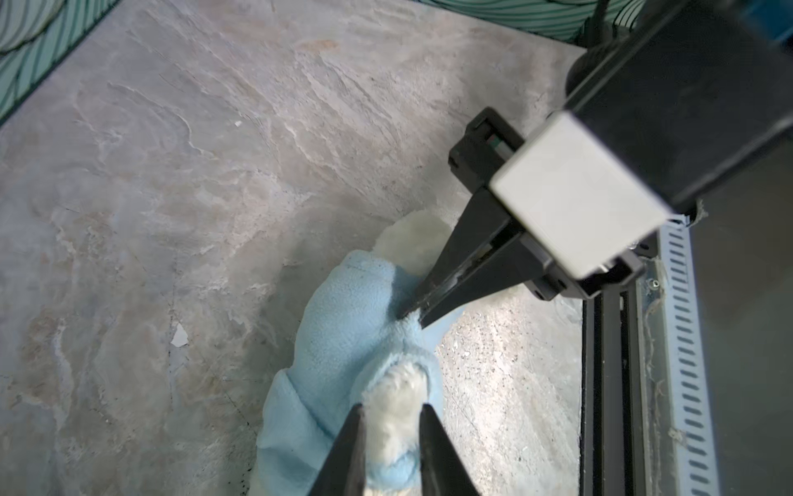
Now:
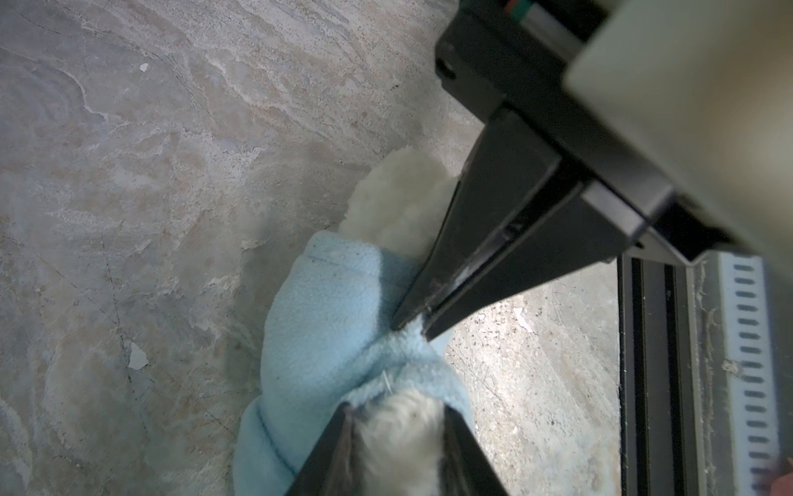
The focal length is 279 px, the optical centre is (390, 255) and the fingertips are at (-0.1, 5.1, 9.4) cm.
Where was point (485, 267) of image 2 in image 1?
[464, 277]
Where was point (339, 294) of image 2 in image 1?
[363, 289]
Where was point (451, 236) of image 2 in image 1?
[446, 257]
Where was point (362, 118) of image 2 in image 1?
[391, 184]
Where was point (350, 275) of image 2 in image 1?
[372, 278]
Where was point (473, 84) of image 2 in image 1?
[468, 173]
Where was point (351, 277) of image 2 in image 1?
[372, 280]
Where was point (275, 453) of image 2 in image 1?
[300, 399]
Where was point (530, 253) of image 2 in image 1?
[491, 270]
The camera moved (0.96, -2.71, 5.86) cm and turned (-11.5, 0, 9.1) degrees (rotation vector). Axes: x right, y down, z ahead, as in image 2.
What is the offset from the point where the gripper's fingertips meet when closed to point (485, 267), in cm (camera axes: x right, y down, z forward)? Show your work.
Same point in image 1: (464, 277)
Lens distortion: small
Corrected for the turn = (464, 277) rotated by (11.5, 0, -9.1) degrees = (463, 209)
Parallax in y = 209 - 267 = -58 px
Pixels from centre = 209 - 255 = -46 px
Depth = (focal length * move down - pixels from centre * move ahead) / parallax = (279 * (-2.71) - (-46) * 5.86) / (-58) = (-756.09 - (-269.56)) / (-58) = -486.53 / (-58) = 8.4 cm
Right of the camera = (x - centre x) * depth / focal length = (485 - 390) * 8.4 / 279 = 2.9 cm
Down from the camera = (y - centre y) * depth / focal length = (267 - 255) * 8.4 / 279 = 0.4 cm
From the fingertips = (right, down, depth) - fingertips = (2.9, 0.4, 8.4) - (-0.1, 5.1, 9.4) = (3.0, -4.7, -1.0) cm
Is that point where the fingertips would close? no
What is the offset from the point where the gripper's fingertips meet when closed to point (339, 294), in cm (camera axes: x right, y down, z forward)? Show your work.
Same point in image 1: (363, 289)
Lens distortion: small
Corrected for the turn = (363, 289) rotated by (11.5, 0, -9.1) degrees = (364, 237)
Parallax in y = 237 - 294 = -57 px
Pixels from centre = 237 - 255 = -18 px
Depth = (focal length * move down - pixels from centre * move ahead) / parallax = (279 * (-2.71) - (-18) * 5.86) / (-57) = (-756.09 - (-105.48)) / (-57) = -650.61 / (-57) = 11.4 cm
Right of the camera = (x - centre x) * depth / focal length = (339 - 390) * 11.4 / 279 = -2.1 cm
Down from the camera = (y - centre y) * depth / focal length = (294 - 255) * 11.4 / 279 = 1.6 cm
From the fingertips = (right, down, depth) - fingertips = (-2.1, 1.6, 11.4) - (-0.1, 5.1, 9.4) = (-2.0, -3.5, 2.0) cm
Is that point where the fingertips would close? no
